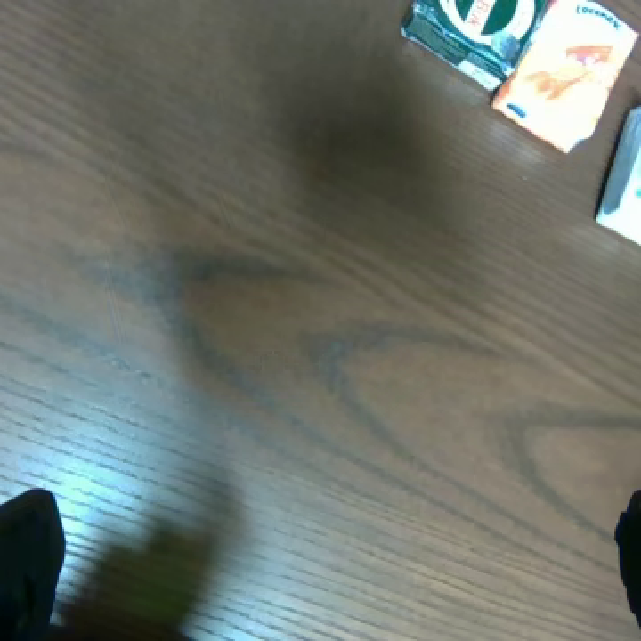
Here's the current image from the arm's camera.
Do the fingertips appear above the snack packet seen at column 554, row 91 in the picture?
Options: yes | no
no
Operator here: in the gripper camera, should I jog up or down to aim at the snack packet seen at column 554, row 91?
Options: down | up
up
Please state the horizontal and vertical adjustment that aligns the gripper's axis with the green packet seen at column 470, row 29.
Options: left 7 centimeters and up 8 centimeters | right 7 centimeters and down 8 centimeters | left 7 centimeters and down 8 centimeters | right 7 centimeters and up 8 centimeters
right 7 centimeters and up 8 centimeters
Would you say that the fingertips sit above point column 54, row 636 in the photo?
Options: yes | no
yes
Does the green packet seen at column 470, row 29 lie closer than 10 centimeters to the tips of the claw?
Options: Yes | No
No
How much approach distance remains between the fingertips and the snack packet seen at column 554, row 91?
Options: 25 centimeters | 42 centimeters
25 centimeters
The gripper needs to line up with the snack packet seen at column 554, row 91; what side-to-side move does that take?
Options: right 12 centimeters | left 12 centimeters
right 12 centimeters
